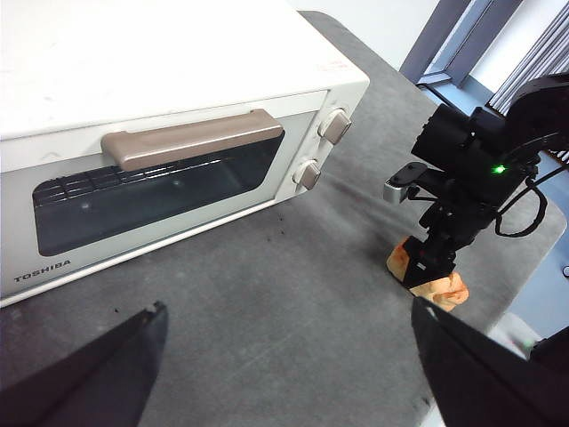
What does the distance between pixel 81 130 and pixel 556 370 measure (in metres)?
0.559

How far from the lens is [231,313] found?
420 mm

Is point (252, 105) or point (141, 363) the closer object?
point (141, 363)

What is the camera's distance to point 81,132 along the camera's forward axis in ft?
0.794

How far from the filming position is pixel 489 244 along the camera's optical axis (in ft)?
2.212

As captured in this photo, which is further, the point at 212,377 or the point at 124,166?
the point at 212,377

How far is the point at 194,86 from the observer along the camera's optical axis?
29.7 centimetres

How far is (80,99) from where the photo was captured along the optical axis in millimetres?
247

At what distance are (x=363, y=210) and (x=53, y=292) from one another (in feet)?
1.361

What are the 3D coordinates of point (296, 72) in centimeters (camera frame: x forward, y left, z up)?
(36.9, -0.5, 12.9)

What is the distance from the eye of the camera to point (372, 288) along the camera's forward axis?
0.516 meters

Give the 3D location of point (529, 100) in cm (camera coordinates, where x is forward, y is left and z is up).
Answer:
(35.1, -20.6, 9.9)

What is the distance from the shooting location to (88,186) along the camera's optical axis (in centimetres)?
30.0

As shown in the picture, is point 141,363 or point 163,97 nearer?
point 141,363

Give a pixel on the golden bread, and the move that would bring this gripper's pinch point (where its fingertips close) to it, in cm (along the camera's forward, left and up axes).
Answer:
(447,288), offset (37.8, -19.3, -6.3)

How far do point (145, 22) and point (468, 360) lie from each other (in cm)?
34.4

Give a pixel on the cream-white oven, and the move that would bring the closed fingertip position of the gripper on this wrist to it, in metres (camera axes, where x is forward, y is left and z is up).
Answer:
(178, 88), offset (0.165, 0.081, 0.119)

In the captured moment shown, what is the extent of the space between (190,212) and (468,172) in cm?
28.8

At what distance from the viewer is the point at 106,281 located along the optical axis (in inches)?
15.53
